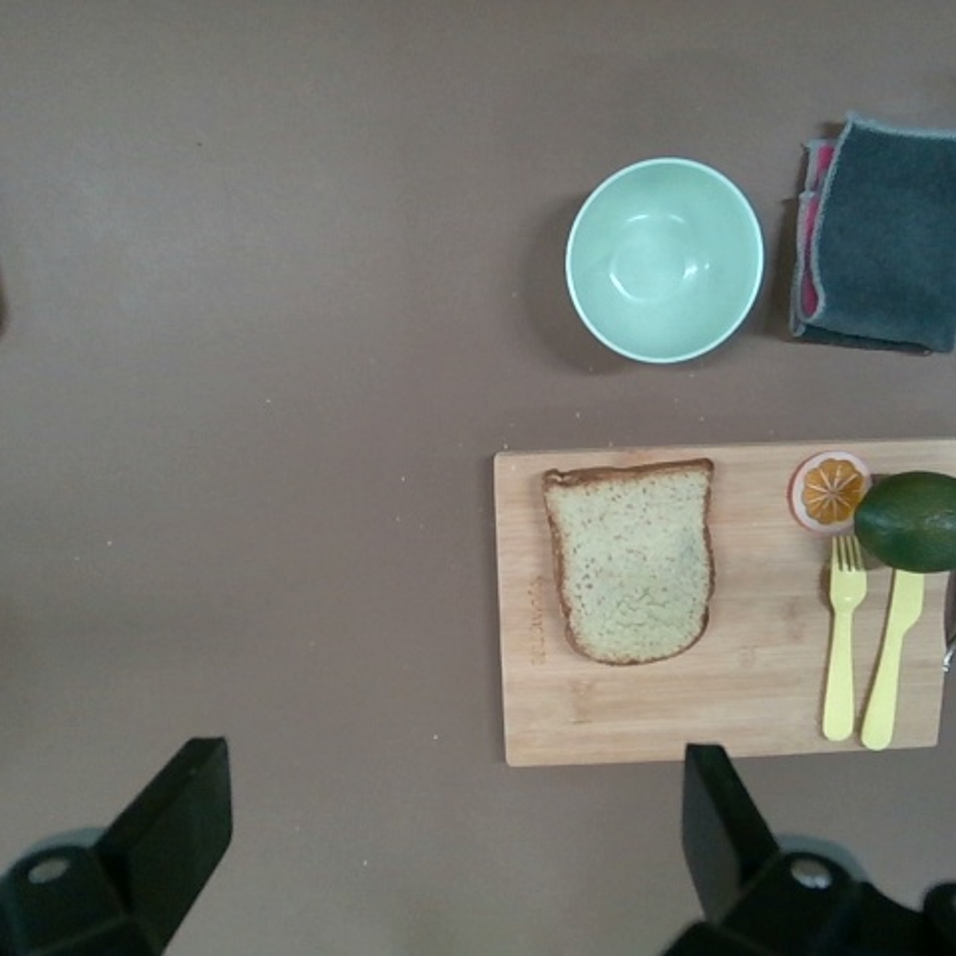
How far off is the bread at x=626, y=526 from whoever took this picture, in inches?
approximately 21.2 in
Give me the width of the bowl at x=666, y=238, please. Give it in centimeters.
approximately 11.8 cm
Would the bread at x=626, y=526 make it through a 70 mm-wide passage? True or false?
false
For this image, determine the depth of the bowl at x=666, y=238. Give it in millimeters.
approximately 494 mm
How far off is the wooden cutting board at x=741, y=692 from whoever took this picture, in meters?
approximately 0.568 m
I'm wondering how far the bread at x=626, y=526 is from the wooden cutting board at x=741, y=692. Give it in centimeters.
approximately 15.6 cm
